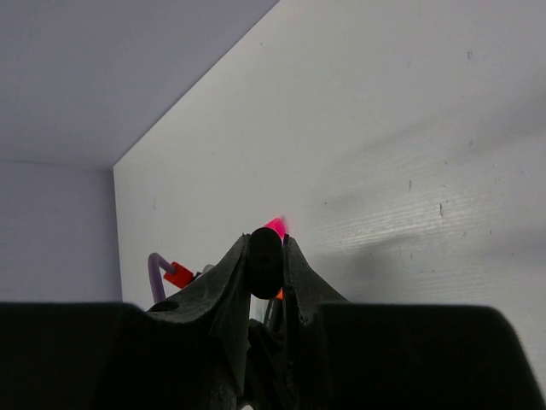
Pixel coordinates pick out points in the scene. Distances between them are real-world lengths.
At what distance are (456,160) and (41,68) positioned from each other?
23.47 inches

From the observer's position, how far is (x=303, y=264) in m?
0.108

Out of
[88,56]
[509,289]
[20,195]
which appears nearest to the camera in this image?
[509,289]

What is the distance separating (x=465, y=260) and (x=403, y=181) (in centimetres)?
8.9

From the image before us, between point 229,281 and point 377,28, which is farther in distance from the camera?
point 377,28

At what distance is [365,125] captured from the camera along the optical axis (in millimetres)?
353

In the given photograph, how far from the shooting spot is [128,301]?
2.737ft

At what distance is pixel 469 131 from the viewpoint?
28.0 cm

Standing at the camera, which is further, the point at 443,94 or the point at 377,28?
the point at 377,28

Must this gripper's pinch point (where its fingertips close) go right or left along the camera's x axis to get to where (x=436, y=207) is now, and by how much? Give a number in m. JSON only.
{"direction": "right", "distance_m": 0.146}

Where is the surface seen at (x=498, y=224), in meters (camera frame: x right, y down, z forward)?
(0.175, 0.017, 0.264)

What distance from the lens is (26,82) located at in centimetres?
53.9

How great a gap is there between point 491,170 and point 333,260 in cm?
18.2

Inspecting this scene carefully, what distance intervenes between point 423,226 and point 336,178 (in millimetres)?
111

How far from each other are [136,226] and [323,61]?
0.614 meters

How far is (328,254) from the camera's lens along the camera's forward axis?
1.267 feet

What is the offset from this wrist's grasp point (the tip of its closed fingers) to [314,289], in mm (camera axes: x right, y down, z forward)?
(14, 4, -62)

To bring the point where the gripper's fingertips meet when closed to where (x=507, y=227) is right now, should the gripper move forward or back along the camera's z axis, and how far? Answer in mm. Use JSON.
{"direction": "forward", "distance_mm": 111}

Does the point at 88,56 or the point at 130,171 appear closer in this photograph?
the point at 88,56

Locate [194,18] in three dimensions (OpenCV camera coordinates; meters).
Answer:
(-0.119, -0.259, 0.465)

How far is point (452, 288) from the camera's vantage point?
28.9 centimetres

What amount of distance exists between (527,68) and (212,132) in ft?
1.436

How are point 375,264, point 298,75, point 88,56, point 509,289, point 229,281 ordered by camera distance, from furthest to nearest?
point 88,56, point 298,75, point 375,264, point 509,289, point 229,281

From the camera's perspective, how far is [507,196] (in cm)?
26.0

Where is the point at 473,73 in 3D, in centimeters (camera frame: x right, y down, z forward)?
(16.3, -10.9, 27.9)

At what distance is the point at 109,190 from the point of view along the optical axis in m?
0.962

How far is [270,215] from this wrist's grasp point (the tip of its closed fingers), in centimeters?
31.0
